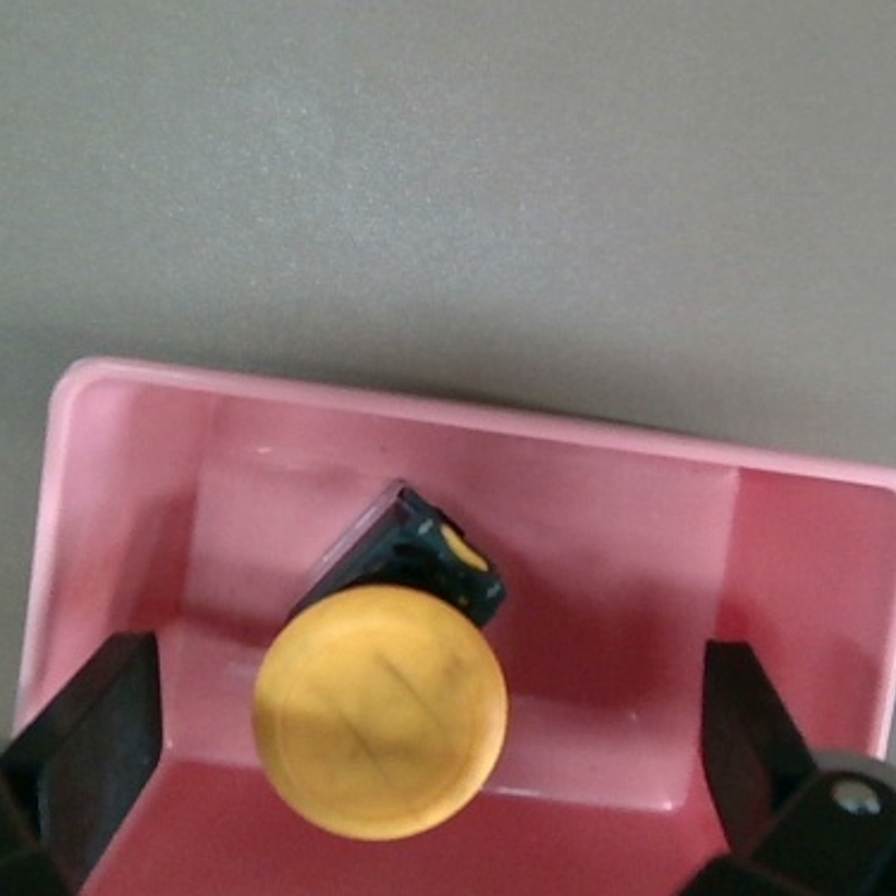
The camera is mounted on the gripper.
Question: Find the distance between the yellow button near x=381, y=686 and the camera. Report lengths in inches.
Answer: I'd say 5.5 in.

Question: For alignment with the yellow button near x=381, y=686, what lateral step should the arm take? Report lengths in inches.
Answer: About 0.3 in to the left.

